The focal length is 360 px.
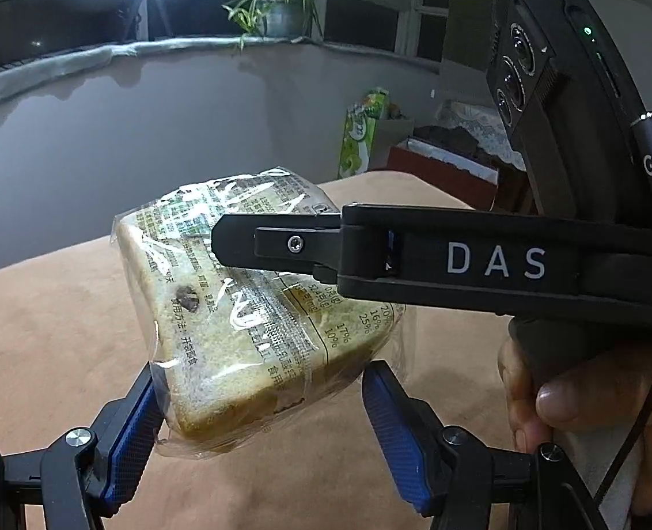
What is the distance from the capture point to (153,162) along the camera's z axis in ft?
2.26

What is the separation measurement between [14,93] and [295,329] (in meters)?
0.72

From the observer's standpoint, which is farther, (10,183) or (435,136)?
(435,136)

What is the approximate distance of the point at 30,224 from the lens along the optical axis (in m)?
0.55

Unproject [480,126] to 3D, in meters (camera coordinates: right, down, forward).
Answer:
(0.602, -0.517, 1.187)

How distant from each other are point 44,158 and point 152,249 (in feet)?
2.16

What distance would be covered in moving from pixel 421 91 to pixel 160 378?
4.312 ft

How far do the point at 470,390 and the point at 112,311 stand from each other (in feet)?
0.93

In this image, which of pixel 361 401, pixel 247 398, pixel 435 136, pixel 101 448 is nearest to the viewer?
pixel 101 448

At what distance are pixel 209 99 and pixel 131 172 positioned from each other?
239 mm

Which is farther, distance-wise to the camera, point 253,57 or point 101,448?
point 253,57

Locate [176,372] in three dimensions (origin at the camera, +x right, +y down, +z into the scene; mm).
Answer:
(-42, 31, 91)

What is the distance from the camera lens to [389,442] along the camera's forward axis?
0.09 metres

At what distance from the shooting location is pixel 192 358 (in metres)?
0.09

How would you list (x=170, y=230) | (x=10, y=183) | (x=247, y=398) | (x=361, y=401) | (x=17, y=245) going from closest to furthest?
(x=247, y=398), (x=170, y=230), (x=361, y=401), (x=10, y=183), (x=17, y=245)

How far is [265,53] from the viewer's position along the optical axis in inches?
28.72

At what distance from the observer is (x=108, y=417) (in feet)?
0.24

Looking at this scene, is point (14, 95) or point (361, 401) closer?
point (361, 401)

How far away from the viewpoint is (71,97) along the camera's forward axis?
0.50m

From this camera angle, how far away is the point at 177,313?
10.3 centimetres

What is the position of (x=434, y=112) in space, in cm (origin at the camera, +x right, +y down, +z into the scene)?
(44.0, -58.8, 125.2)

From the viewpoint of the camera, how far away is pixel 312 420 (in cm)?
20.3

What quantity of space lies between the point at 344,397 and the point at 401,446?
144mm
